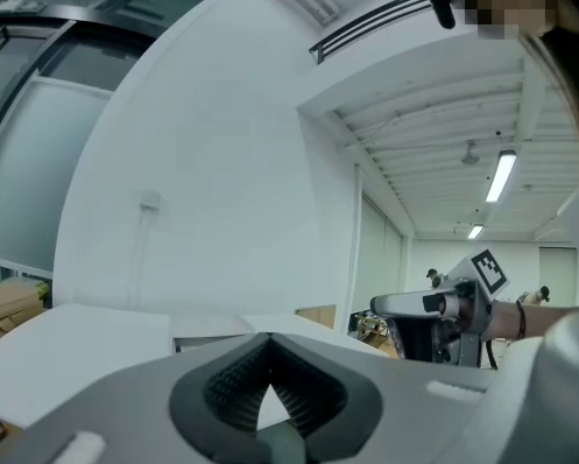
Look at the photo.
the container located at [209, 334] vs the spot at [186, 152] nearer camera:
The container located at [209, 334]
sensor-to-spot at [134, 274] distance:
572 mm
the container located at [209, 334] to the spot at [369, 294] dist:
3078 mm
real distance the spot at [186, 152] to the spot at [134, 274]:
640 mm
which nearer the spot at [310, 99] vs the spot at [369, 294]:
The spot at [310, 99]
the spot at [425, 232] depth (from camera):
4695 mm
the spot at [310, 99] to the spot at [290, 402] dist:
1713 mm
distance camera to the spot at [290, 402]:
78 mm
